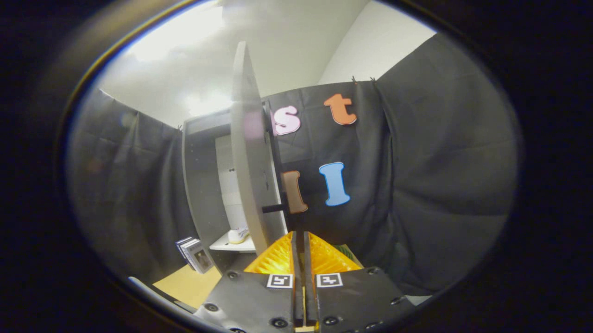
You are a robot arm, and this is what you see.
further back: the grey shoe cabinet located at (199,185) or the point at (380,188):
The point at (380,188).
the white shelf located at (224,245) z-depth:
50 cm.
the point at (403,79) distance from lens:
53 cm.
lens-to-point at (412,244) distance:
62 cm.
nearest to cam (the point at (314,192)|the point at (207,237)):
The point at (207,237).
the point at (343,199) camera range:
89 cm.
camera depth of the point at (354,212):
87 cm.
